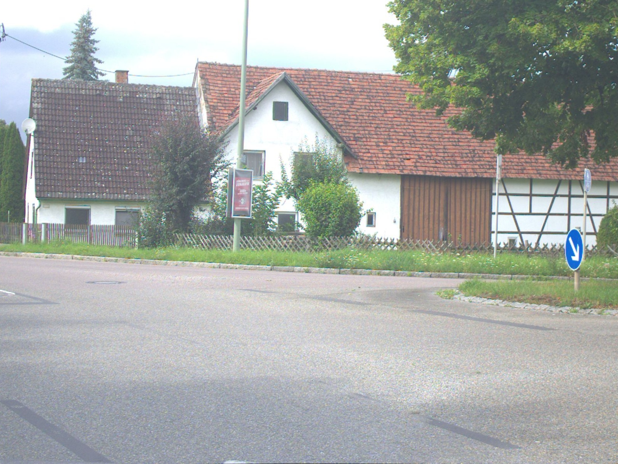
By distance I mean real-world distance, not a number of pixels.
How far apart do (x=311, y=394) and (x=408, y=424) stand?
1.50 meters

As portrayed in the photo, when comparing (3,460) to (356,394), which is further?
(356,394)

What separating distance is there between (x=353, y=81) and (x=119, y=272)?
34.7 metres

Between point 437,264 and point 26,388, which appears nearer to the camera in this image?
point 26,388

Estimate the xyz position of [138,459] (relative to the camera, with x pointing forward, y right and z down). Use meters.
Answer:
(7.93, -1.02, 1.35)

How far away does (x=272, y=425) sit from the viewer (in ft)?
29.5

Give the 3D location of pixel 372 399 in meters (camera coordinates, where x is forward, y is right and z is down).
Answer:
(10.23, 0.49, 1.28)

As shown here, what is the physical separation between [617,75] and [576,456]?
1321 centimetres

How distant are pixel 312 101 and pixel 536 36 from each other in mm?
39089

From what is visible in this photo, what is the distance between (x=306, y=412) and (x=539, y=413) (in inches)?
66.9

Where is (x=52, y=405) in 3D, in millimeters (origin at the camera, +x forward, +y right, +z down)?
(9837, -1905, 1280)

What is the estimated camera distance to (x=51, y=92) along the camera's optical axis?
5784 cm

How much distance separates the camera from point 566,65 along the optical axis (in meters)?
21.5

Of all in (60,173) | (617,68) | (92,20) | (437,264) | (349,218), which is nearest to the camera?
(617,68)

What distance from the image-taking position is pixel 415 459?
793 centimetres

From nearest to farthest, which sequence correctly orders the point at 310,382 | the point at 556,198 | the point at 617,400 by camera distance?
the point at 617,400
the point at 310,382
the point at 556,198

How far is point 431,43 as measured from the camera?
21804 millimetres

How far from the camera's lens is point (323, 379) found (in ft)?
37.1

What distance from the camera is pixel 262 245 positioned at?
3939 centimetres

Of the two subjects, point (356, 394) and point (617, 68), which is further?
point (617, 68)

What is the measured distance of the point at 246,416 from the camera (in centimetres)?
935

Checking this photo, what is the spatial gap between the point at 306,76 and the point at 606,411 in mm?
52020

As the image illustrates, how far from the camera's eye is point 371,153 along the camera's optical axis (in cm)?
5793
